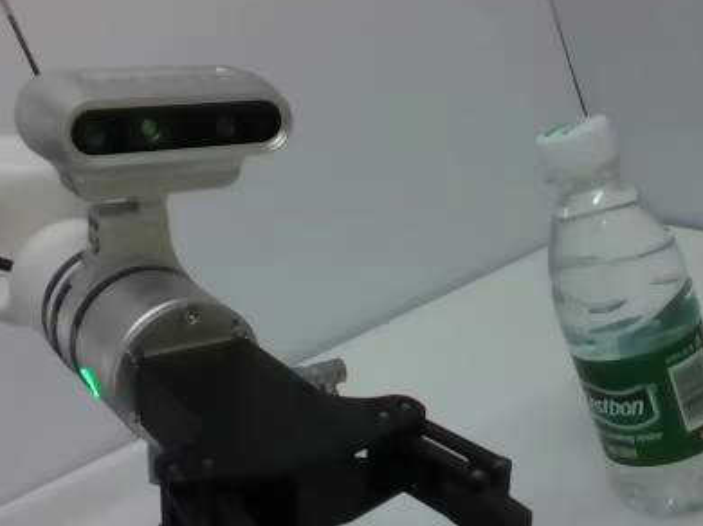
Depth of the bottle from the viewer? ~459 millimetres.
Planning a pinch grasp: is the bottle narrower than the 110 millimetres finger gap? Yes.
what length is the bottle ~182 millimetres.
